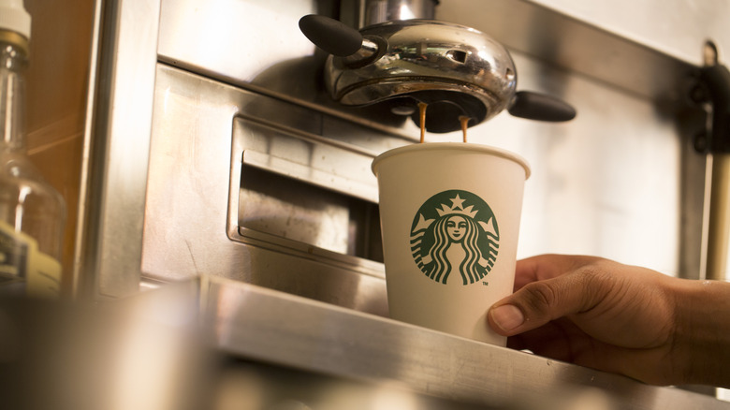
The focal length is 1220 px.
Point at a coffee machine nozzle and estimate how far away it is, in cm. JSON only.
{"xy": [425, 71], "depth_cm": 76.7}
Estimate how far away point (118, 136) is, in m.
0.696
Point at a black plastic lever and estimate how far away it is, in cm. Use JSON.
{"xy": [540, 107], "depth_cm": 84.7}
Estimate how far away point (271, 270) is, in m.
0.774
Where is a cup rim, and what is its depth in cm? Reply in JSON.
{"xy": [451, 148], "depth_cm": 69.6}
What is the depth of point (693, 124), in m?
1.115
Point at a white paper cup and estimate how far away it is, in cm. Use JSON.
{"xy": [449, 232], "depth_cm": 69.1}
